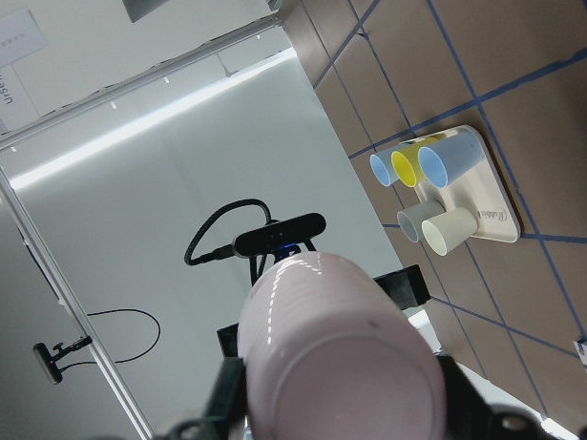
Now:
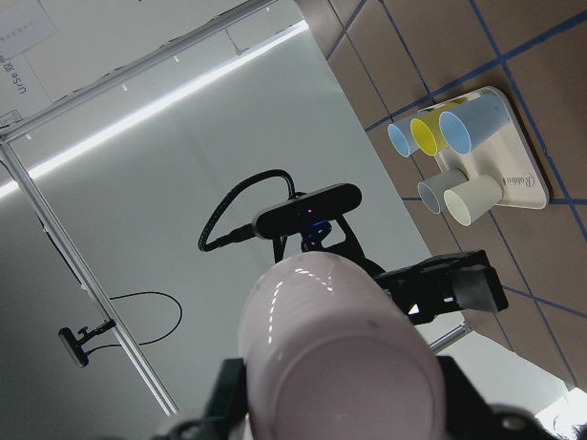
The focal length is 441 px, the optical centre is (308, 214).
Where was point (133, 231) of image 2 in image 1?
[114, 247]
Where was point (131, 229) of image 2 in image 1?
[112, 245]
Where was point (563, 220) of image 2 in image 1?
[533, 255]
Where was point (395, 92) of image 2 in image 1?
[378, 123]
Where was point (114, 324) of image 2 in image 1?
[90, 341]
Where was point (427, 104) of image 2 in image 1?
[408, 137]
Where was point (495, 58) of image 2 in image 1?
[472, 100]
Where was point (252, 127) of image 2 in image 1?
[239, 148]
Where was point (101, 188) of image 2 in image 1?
[84, 202]
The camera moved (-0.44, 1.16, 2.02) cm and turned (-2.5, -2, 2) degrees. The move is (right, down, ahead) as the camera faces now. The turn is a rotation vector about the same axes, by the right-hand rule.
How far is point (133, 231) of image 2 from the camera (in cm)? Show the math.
Match in image 1: (114, 247)
Lens distortion: small
Corrected for the turn = (114, 247) rotated by (2.5, 2, -2) degrees = (133, 234)
Disparity in y = 234 - 231 = 3 px, too small to triangulate
Estimated depth ≈ 220.5 cm
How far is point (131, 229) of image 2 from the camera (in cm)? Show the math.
Match in image 1: (112, 245)
Lens distortion: small
Corrected for the turn = (112, 245) rotated by (2.5, 2, -2) degrees = (131, 232)
Disparity in y = 232 - 229 = 3 px, too small to triangulate
Estimated depth ≈ 220.3 cm
